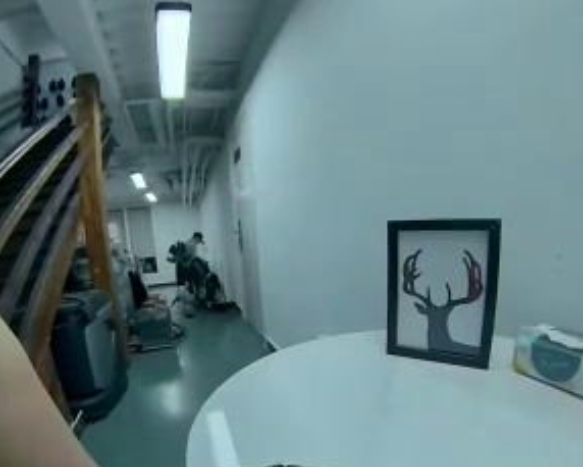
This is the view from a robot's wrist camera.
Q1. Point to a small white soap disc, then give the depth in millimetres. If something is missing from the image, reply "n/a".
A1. n/a

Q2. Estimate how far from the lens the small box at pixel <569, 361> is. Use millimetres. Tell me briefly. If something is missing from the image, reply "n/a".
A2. The small box at pixel <569, 361> sits 267 millimeters from the camera.

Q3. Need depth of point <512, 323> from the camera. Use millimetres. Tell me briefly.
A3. In this image, the depth of point <512, 323> is roughly 537 millimeters.

